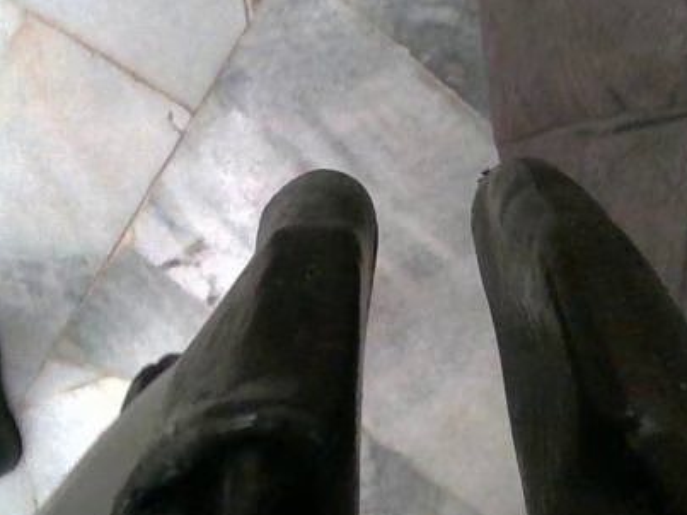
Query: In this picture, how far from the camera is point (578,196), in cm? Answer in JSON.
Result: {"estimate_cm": 8.1}
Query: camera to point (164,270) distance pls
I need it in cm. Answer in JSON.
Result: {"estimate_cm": 63.6}
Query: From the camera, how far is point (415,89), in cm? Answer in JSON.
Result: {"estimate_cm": 60.2}
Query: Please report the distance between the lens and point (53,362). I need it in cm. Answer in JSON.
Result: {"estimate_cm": 64.5}
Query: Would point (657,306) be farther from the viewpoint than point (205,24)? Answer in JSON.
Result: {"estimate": false}
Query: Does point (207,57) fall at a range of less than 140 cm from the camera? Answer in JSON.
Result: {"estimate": true}
